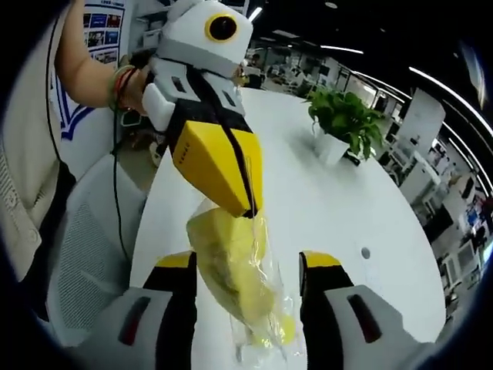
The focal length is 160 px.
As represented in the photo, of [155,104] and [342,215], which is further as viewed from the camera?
[342,215]

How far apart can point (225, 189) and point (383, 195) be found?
835 mm

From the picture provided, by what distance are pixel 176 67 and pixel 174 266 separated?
0.143 metres

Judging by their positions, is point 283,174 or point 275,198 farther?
point 283,174

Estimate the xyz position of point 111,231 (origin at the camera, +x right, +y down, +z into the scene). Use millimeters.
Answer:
(-298, 108, 253)

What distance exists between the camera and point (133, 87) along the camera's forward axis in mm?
132

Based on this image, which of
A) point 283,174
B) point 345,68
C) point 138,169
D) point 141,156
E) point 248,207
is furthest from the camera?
point 345,68

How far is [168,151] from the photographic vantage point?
21.29 inches

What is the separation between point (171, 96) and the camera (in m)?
0.076

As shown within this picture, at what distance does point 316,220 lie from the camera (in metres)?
0.426

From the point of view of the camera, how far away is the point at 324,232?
398 mm

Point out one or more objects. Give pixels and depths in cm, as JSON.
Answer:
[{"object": "single yellow silicone block", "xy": [223, 266], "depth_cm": 9.0}]

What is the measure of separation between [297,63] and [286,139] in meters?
5.954

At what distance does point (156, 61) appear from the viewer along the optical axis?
84 mm

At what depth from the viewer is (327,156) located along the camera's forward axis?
63.4 centimetres

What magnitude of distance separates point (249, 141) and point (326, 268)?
0.290 ft

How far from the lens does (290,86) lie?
15.752 feet

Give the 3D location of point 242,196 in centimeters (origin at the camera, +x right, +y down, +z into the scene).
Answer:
(-0.2, 0.7, 7.5)
